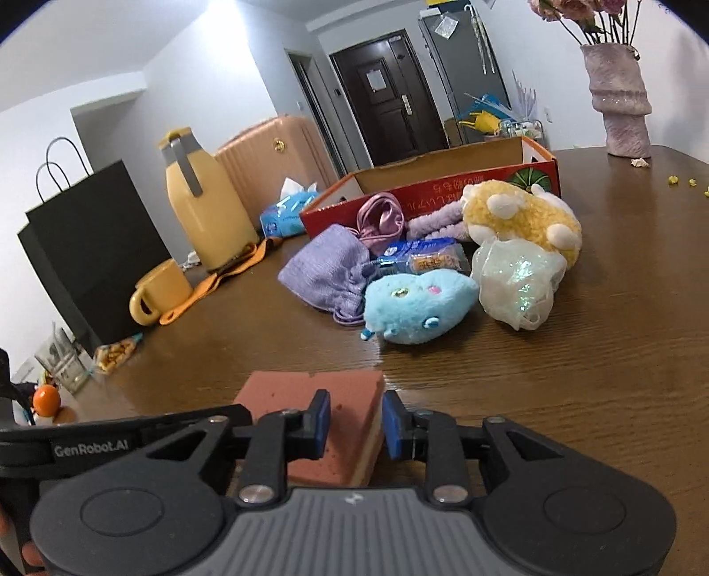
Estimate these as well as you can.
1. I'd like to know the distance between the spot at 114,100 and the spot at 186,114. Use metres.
0.913
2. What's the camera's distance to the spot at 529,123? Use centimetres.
154.7
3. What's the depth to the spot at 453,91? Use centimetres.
232.5
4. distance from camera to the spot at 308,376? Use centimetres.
17.6
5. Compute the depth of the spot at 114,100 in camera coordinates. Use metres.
2.140
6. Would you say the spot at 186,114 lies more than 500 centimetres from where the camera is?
no
